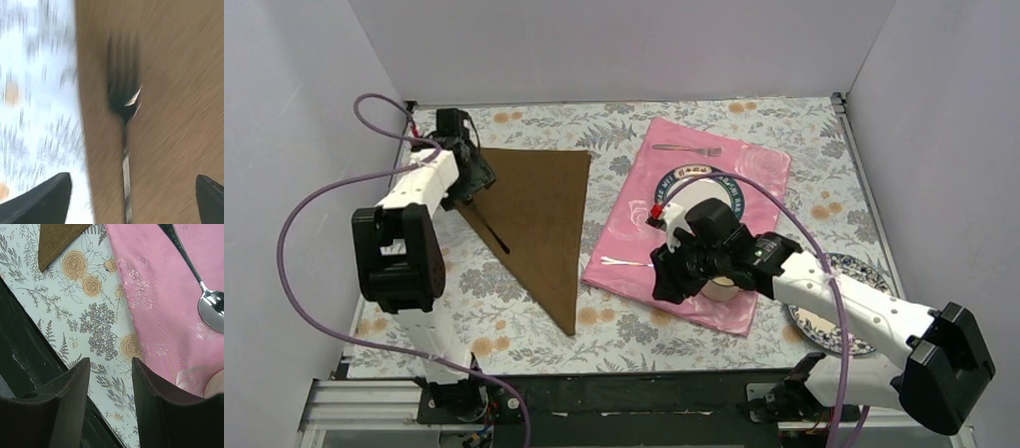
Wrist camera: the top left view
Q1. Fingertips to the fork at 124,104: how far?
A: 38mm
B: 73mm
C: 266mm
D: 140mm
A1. B

